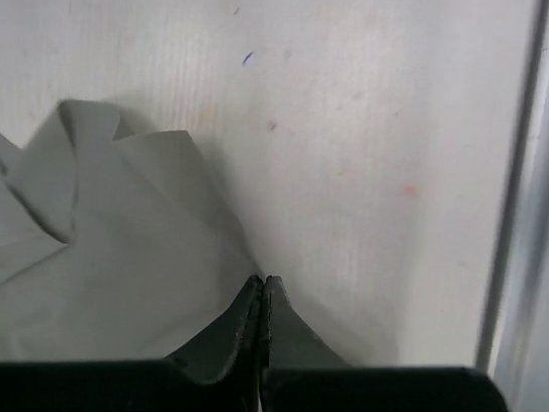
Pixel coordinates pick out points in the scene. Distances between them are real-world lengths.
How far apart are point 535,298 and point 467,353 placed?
0.045m

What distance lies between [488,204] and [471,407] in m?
0.183

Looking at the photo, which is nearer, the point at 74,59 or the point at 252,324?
the point at 252,324

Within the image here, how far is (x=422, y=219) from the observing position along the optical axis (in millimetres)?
190

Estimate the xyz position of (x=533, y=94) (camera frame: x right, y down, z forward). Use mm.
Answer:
(122, -52, 181)

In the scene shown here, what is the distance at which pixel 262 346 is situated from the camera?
3.30 inches

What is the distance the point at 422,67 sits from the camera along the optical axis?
0.587 ft

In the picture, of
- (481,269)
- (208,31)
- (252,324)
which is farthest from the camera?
(481,269)

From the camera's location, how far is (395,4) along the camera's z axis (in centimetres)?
17.4

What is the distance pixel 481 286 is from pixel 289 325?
14.5 centimetres

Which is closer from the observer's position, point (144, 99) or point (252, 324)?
point (252, 324)

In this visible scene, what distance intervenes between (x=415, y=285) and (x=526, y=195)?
0.229 ft

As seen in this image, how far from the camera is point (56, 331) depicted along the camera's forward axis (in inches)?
7.46

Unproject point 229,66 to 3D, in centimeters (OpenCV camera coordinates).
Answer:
(-2.0, -6.2, 17.6)

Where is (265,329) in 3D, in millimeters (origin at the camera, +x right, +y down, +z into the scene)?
(-2, 29, 92)

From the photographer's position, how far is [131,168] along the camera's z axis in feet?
0.575

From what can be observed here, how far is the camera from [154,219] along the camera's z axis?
180 millimetres

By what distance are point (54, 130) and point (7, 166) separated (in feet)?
0.095

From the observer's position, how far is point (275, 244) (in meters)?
0.189

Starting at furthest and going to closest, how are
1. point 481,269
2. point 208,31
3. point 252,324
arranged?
point 481,269
point 208,31
point 252,324

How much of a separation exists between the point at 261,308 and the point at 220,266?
0.263 feet

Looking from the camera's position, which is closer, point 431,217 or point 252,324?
point 252,324

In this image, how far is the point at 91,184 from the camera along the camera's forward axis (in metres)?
0.178
